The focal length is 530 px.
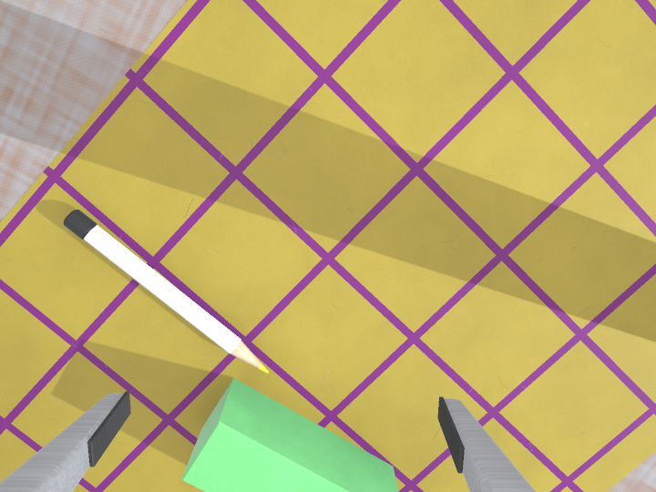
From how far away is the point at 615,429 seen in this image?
0.900 feet

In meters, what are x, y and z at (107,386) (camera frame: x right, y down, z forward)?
(-0.111, 0.071, 0.266)

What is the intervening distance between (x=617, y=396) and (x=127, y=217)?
26.0 cm

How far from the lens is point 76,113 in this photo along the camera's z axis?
236mm

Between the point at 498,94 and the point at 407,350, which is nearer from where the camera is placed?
the point at 498,94

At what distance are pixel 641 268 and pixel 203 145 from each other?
217 mm

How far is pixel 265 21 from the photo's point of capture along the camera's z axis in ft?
0.75

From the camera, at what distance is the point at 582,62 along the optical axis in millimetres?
234

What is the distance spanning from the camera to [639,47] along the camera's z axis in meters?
0.23

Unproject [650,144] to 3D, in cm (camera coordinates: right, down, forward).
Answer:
(14.8, -4.7, 24.2)

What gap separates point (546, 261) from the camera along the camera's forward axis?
0.25 meters

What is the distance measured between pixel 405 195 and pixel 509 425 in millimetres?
133

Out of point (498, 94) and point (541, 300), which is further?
point (541, 300)

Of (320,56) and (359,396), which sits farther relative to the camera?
(359,396)

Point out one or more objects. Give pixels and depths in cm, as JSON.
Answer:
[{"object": "block", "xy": [277, 452], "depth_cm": 23.0}, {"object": "pencil", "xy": [158, 286], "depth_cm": 24.5}]

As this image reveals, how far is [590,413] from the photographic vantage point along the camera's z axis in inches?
10.72

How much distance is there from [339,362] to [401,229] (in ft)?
0.24

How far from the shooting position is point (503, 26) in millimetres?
230
